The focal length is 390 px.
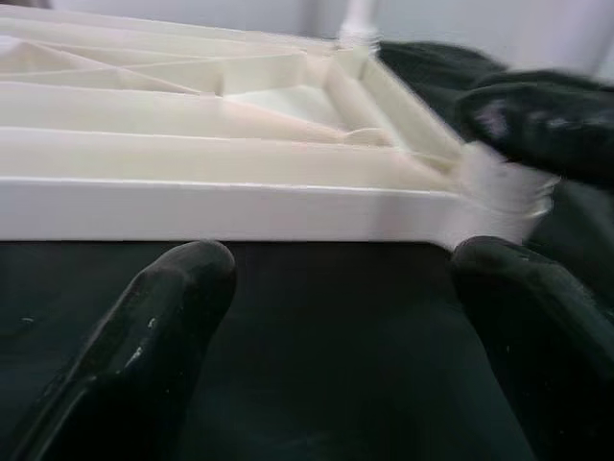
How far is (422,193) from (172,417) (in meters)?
0.14

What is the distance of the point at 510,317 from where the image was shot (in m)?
0.07

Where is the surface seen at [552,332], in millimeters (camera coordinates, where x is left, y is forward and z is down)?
(-40, 64, 17)

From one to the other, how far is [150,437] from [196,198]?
4.32 inches

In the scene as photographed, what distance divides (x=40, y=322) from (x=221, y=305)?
9.0 centimetres

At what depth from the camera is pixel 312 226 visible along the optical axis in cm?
18.2

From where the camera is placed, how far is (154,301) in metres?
0.07

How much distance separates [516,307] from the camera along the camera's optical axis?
74 mm

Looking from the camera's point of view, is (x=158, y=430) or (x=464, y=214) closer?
(x=158, y=430)

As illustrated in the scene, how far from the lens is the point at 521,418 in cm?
7.2

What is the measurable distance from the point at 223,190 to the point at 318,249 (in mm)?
55

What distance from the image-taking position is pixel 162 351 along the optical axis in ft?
0.21

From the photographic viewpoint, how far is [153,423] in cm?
6.3

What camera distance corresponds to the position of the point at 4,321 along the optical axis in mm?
136

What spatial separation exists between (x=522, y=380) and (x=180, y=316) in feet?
0.21

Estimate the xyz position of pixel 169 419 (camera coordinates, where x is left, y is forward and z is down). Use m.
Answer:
(0.025, 0.068, 0.033)

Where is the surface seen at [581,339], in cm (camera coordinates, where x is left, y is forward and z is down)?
(-4.2, 6.0, 1.7)

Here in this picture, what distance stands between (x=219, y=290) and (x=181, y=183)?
0.279ft

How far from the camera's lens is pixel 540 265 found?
0.07 m

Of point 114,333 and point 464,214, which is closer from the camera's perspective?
point 114,333
